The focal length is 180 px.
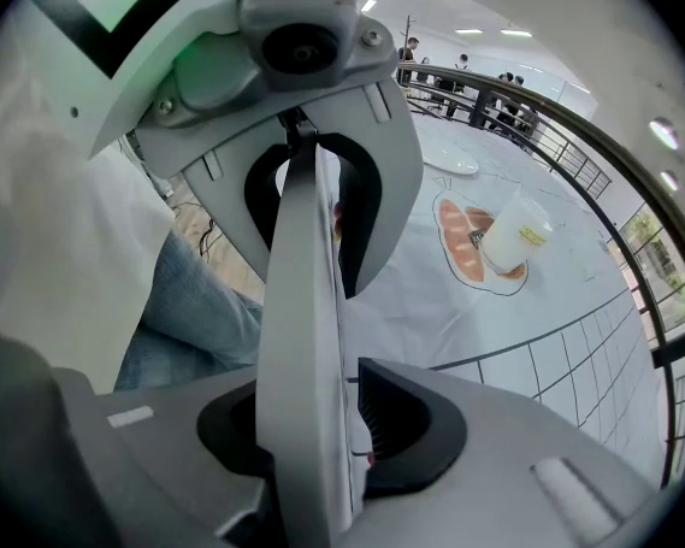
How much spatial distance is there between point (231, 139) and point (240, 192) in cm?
2.7

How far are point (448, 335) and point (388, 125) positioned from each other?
145 mm

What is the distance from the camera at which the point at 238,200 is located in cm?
8.3

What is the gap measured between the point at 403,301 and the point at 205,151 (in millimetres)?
163

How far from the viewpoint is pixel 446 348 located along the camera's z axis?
0.409 ft

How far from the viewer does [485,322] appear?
135 millimetres

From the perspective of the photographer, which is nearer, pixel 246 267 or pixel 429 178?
pixel 429 178

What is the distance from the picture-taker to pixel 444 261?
0.165 metres

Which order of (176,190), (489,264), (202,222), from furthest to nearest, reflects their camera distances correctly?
(176,190)
(202,222)
(489,264)

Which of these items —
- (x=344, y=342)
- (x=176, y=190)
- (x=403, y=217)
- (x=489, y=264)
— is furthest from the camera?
(x=176, y=190)

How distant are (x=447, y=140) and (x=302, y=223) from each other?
50.5 centimetres

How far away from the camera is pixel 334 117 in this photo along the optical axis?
2.59 inches

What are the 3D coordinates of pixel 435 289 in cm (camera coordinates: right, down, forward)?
(8.1, 1.4, 15.0)

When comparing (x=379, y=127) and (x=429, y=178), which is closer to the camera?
(x=379, y=127)

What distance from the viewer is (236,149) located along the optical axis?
6.7 cm

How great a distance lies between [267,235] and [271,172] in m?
0.035

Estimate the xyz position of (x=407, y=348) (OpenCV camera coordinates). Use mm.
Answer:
(48, 54, 125)

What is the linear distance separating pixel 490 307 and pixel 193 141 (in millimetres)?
243

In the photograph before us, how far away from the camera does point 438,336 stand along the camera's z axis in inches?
5.10

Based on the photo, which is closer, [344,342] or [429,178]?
[344,342]

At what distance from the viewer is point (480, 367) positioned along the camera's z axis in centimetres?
11.6

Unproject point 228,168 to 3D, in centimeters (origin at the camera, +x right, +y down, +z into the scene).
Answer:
(-5.6, -5.2, 7.2)

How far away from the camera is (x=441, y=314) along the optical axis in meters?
0.138
